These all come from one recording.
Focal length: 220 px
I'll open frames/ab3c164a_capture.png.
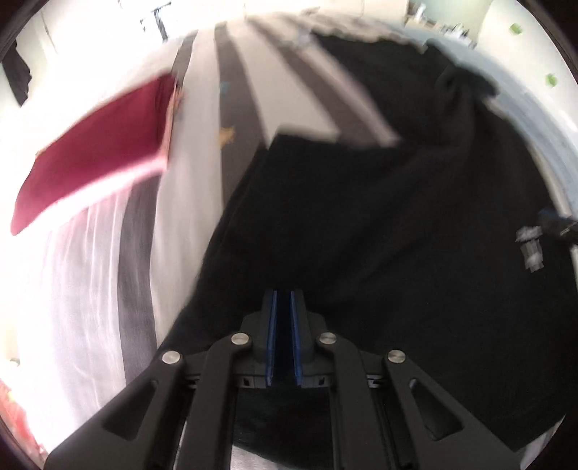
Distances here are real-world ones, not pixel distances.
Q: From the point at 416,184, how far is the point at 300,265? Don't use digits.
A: four inches
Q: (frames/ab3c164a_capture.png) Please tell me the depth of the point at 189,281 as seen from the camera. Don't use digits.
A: six inches
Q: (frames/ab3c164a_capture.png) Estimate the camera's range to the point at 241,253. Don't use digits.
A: six inches
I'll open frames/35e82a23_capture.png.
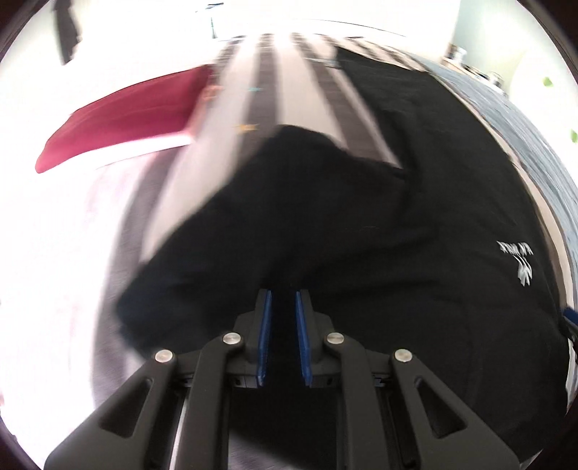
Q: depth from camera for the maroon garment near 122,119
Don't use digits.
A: seven inches
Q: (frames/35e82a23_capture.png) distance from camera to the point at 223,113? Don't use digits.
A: nine inches
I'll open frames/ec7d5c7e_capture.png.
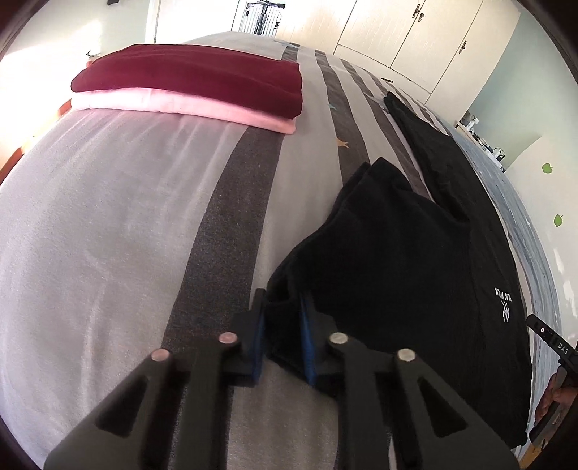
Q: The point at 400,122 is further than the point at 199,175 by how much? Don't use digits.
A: eight inches
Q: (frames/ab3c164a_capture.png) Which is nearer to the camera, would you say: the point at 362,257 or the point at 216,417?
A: the point at 216,417
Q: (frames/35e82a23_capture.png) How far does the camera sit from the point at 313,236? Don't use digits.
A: five inches
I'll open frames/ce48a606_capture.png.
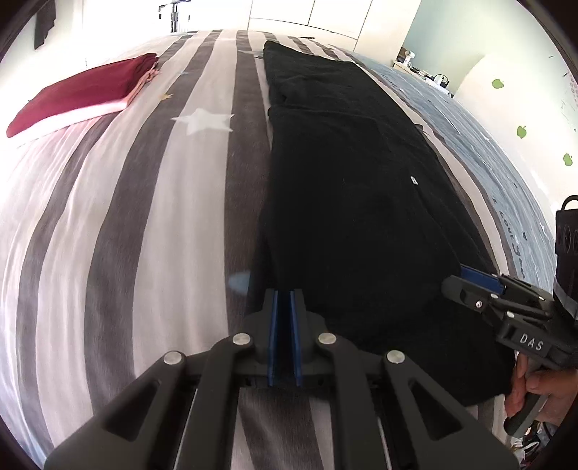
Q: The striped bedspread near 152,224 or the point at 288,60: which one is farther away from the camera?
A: the point at 288,60
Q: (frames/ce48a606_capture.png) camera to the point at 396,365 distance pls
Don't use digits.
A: two inches
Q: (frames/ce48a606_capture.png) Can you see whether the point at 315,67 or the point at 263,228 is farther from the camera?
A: the point at 315,67
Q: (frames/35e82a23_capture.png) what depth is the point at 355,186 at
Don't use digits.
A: six inches
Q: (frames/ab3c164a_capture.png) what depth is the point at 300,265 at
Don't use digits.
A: six inches
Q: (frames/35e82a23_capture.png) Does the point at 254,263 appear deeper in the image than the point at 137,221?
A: no
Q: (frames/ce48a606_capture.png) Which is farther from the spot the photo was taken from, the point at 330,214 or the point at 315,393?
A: the point at 330,214
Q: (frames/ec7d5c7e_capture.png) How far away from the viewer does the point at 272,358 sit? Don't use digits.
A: four inches
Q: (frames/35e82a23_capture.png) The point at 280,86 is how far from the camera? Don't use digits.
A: ten inches
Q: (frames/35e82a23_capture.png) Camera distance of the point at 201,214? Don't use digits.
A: five inches
